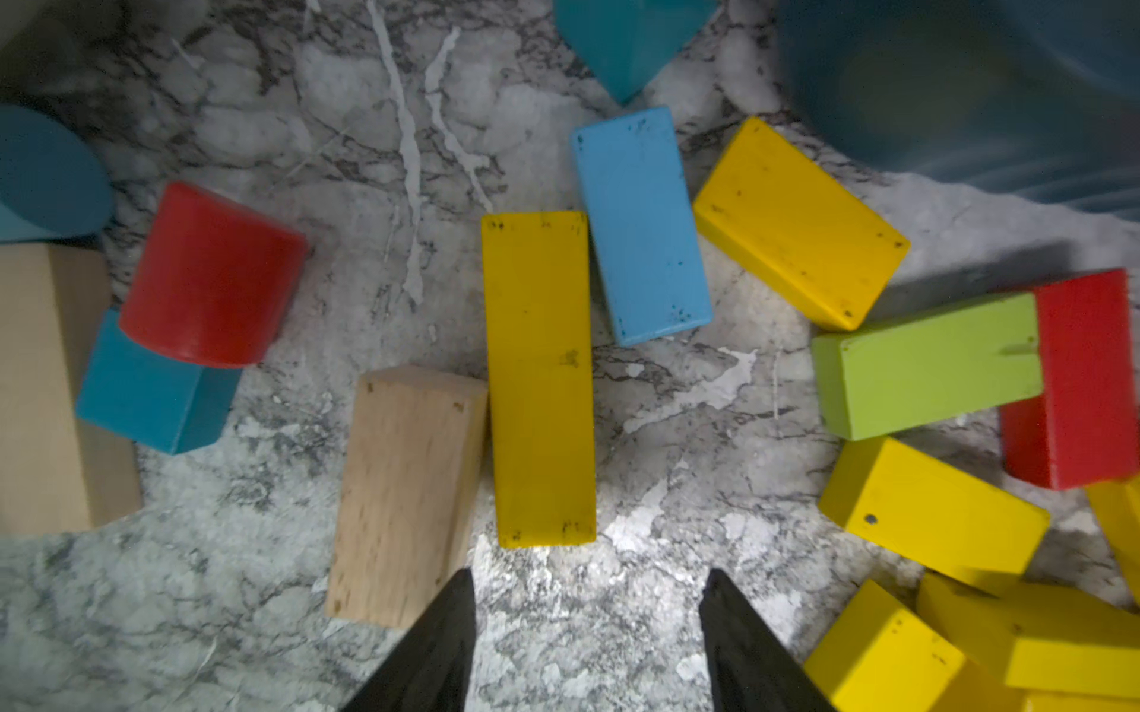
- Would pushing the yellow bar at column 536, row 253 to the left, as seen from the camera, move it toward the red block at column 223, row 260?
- Yes
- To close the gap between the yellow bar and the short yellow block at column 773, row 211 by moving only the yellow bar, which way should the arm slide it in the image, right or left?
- Right
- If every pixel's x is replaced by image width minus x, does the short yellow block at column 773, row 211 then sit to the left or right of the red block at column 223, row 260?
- Left
